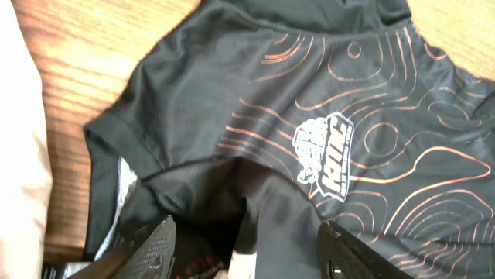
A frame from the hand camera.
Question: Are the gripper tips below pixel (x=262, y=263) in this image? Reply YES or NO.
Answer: NO

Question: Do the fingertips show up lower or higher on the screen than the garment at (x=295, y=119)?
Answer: lower

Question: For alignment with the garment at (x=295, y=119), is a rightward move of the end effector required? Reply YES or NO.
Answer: YES

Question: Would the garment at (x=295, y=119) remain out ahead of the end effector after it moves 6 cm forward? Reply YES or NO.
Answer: YES

